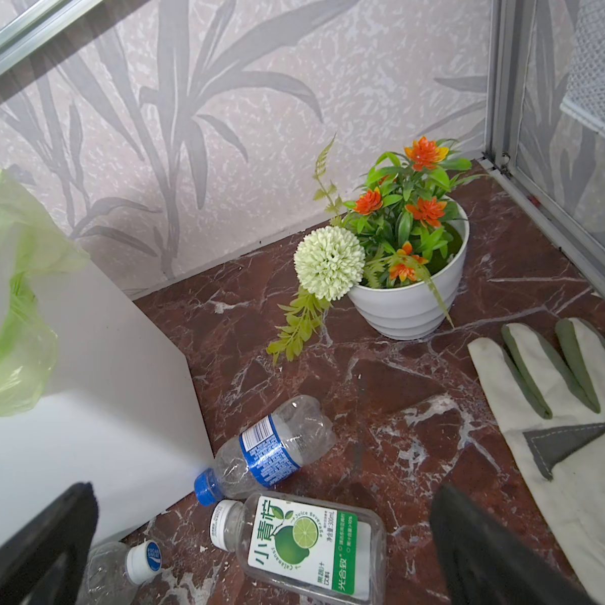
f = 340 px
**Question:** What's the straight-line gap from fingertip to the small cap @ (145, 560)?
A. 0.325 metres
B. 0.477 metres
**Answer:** A.

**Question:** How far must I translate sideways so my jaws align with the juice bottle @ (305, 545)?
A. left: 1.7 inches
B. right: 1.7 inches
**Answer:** B.

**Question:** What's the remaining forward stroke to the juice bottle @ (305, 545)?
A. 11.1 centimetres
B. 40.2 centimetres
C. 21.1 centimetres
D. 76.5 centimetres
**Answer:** A.

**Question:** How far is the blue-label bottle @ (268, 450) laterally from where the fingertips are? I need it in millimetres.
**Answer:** right: 13 millimetres

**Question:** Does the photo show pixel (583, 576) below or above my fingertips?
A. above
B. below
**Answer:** B.

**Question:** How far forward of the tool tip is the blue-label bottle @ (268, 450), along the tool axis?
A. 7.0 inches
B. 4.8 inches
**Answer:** A.

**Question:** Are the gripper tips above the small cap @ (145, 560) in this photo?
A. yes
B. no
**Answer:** A.

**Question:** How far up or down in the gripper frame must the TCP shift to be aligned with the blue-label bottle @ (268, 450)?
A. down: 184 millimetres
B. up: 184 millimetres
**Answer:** A.

